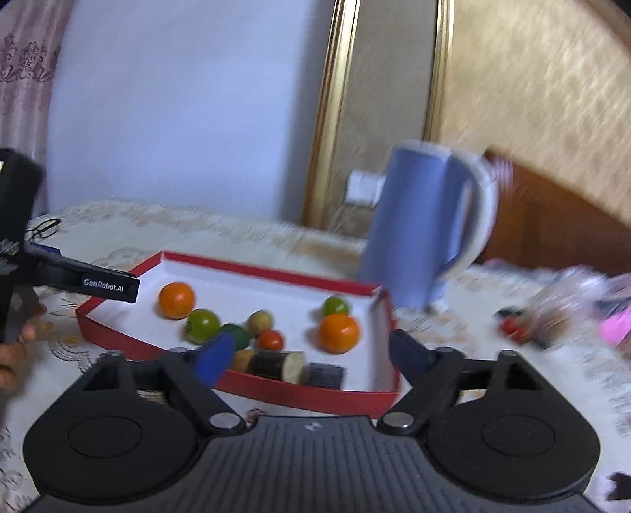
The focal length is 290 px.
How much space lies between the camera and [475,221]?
318mm

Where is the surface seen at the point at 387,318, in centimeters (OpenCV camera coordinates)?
(8.6, 6.3, 32.6)

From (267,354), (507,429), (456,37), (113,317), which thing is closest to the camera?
(507,429)

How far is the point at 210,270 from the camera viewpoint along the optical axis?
15.34 inches

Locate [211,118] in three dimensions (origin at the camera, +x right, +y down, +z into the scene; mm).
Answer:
(-347, -505, 906)

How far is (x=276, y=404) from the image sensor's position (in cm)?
22.1

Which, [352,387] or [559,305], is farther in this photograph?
[559,305]

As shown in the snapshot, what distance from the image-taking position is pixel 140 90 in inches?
33.23

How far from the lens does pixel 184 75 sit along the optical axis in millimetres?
840

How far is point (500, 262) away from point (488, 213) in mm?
767

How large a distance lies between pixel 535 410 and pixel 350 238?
0.938 meters

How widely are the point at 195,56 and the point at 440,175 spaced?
0.982 m

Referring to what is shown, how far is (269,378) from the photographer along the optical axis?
0.214m

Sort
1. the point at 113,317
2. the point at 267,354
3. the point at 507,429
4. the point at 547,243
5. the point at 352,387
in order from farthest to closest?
the point at 547,243, the point at 113,317, the point at 352,387, the point at 267,354, the point at 507,429

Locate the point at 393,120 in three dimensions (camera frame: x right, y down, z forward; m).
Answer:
(0.265, -0.457, 0.846)

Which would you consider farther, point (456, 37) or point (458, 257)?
point (456, 37)

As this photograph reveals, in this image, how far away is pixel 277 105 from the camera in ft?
2.953

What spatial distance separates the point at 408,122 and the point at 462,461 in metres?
0.987

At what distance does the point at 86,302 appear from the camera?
0.785 ft

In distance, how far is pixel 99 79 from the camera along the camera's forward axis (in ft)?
2.614

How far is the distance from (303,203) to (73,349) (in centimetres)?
80.5

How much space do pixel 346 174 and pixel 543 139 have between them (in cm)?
91.9

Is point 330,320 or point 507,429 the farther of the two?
point 330,320
